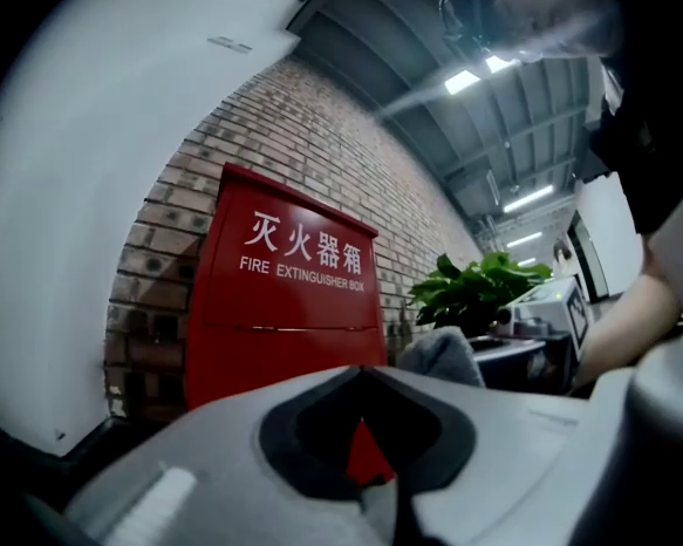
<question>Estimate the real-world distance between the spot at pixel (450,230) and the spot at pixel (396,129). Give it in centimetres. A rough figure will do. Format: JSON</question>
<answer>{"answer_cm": 156}</answer>
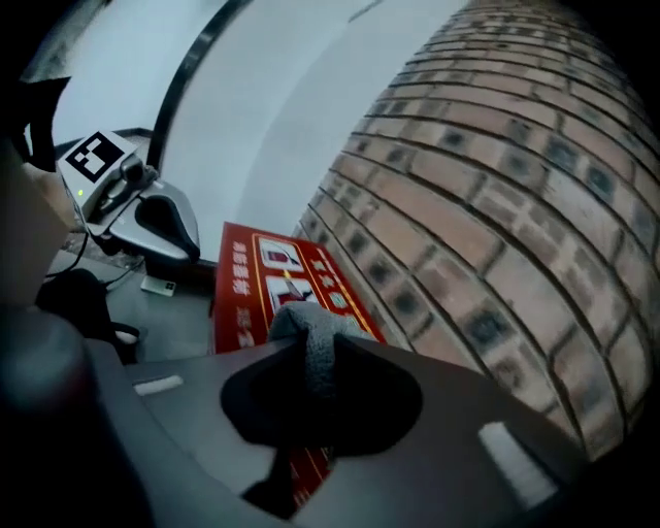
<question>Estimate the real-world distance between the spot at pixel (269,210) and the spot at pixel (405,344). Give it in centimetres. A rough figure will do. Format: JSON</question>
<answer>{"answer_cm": 47}</answer>
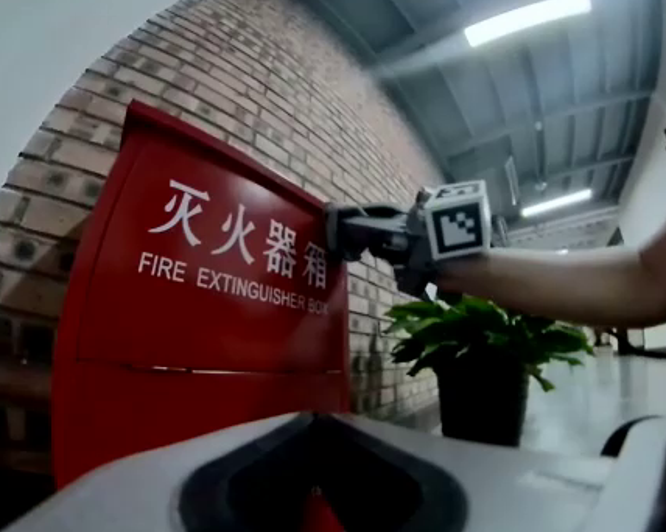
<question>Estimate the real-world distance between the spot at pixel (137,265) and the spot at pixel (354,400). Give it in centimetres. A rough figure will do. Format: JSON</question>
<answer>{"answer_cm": 64}</answer>
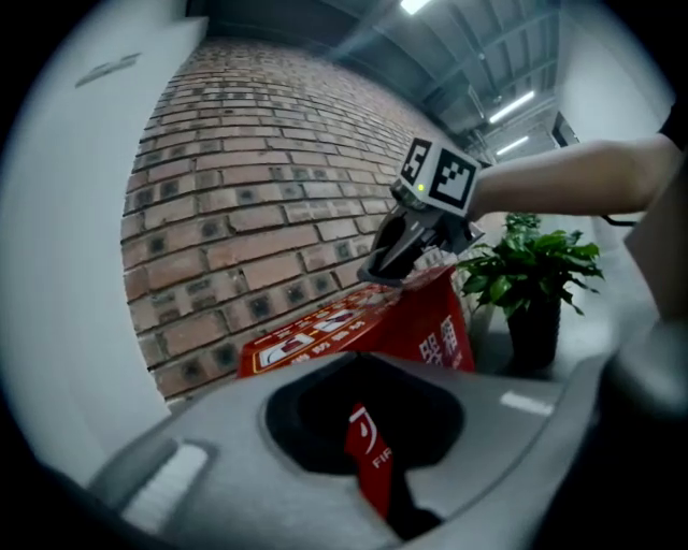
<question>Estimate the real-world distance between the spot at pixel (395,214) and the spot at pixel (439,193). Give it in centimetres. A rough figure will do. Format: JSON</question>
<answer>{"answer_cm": 9}</answer>
